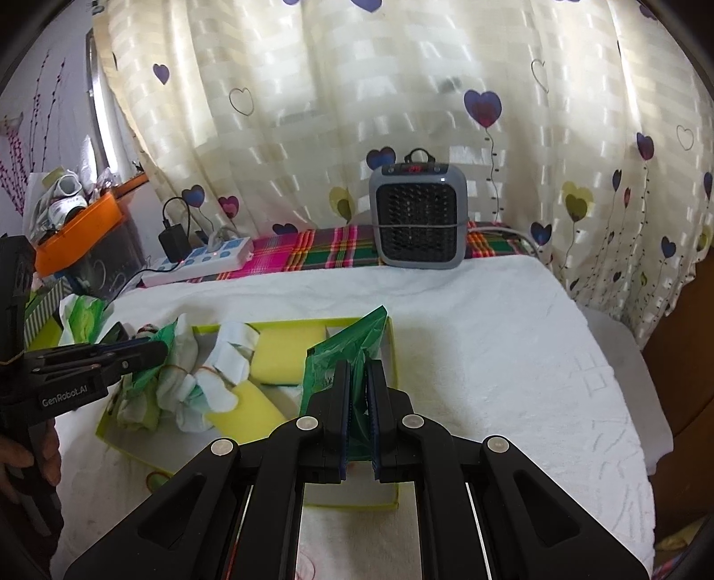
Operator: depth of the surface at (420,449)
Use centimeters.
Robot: about 6.3 cm
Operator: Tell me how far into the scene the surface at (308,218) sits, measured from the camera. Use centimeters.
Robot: about 47.0 cm
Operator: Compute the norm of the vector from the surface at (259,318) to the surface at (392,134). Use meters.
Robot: about 0.312 m
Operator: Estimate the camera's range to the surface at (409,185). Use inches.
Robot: about 11.1 in
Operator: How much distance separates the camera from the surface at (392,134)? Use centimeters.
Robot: about 34.7 cm
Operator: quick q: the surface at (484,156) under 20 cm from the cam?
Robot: no
